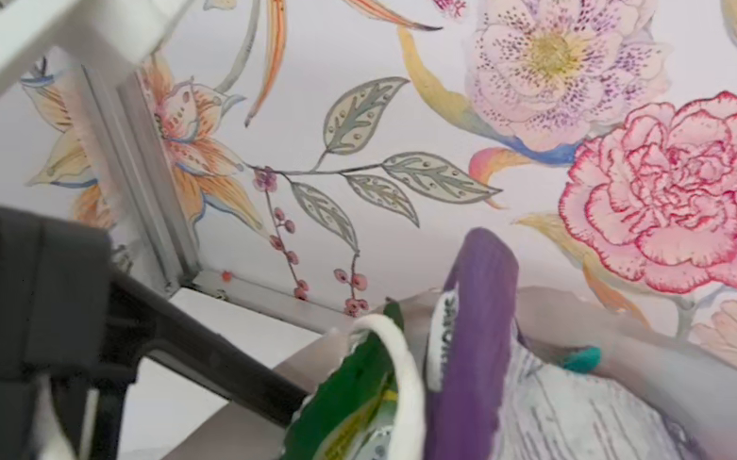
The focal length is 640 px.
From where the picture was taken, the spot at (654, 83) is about 36.2 cm away.
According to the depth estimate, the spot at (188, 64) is 52.5 cm from the camera.
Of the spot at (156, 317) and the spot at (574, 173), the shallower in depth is the spot at (156, 317).
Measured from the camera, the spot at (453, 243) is 48.9 cm away.
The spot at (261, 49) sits 48.3 cm from the camera.
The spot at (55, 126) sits 53.5 cm from the camera.
